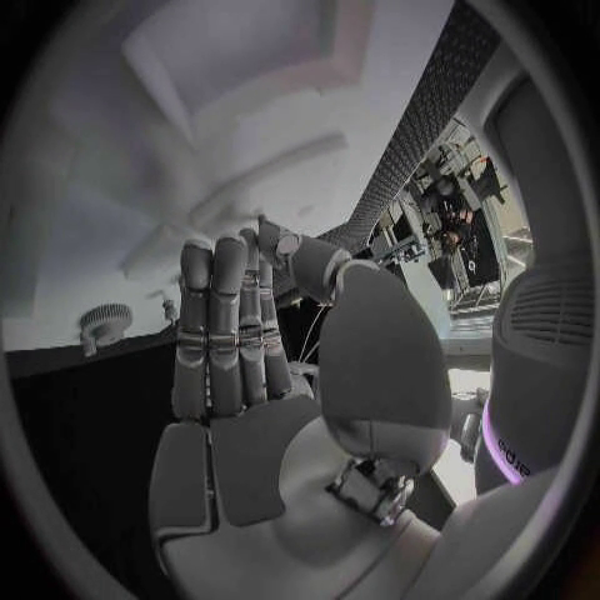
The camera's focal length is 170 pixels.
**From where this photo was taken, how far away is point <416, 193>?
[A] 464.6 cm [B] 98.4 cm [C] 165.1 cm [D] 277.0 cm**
C

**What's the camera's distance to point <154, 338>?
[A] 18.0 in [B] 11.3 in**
B

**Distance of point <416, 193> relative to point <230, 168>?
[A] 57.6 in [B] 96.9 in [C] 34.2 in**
B

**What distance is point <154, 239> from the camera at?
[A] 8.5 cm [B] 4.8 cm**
A

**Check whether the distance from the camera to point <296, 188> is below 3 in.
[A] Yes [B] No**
B

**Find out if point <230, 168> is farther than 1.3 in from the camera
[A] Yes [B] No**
A

